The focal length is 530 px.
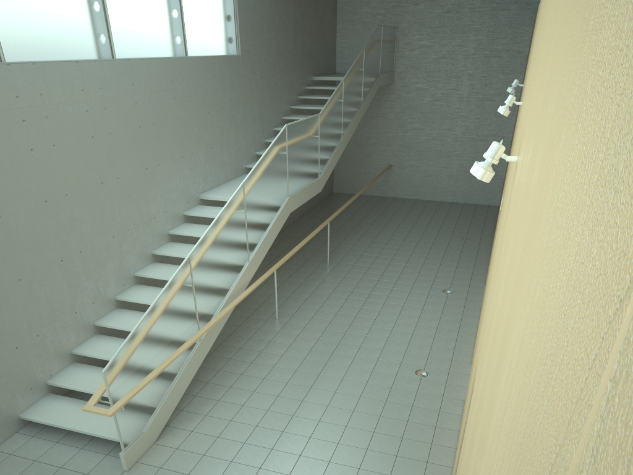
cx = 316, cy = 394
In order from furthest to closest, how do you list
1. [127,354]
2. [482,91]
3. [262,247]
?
[482,91] → [262,247] → [127,354]

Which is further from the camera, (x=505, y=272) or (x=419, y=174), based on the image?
(x=419, y=174)

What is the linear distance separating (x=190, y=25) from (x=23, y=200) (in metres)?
4.17

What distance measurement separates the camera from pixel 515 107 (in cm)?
1294

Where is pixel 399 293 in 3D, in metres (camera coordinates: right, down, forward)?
(1.46, -1.77, 9.20)

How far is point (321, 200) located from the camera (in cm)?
1453

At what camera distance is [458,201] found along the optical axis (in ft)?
47.6

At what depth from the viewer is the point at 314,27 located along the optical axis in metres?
11.9

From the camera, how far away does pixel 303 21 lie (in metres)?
11.2

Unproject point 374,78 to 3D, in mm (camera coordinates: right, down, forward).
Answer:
(1306, -7072, 11738)

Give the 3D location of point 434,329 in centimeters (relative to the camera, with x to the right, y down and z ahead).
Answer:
(181, -100, 804)

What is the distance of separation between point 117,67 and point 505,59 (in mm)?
10105

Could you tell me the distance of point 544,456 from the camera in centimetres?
34

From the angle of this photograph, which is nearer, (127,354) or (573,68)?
(573,68)

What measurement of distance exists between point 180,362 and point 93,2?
162 inches

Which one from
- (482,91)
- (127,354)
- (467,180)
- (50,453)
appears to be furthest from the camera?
(467,180)

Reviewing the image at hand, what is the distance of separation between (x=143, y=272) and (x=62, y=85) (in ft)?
7.80

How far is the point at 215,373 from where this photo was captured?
22.8 ft

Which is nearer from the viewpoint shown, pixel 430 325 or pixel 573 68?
pixel 573 68

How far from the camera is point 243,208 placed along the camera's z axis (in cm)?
679

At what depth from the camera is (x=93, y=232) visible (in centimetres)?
644

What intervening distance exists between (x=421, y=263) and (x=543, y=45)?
8.72 metres

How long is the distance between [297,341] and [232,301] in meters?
1.22
